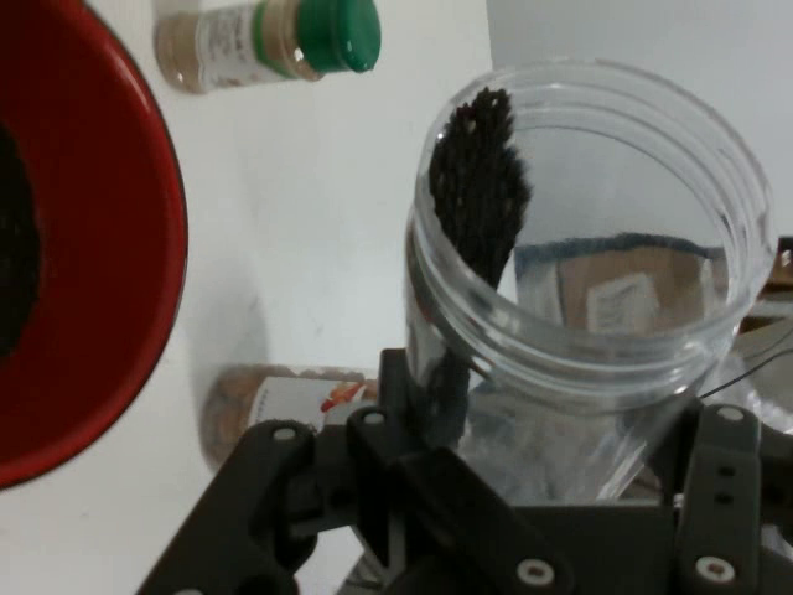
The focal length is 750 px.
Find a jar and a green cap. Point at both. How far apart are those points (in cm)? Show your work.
Jar: at (270, 40), depth ~ 32.9 cm
Green cap: at (337, 30), depth ~ 31.5 cm
Difference in the image plane ~ 3.0 cm
Depth difference = 32.9 - 31.5 = 1.4 cm
Total distance = sqrt(difference in the image plane**2 + depth difference**2) = sqrt(3.0**2 + 1.4**2) = 3.3 cm
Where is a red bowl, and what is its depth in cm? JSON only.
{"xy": [78, 108], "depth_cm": 26.9}
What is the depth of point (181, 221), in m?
0.286
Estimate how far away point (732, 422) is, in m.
0.145
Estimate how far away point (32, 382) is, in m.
0.260
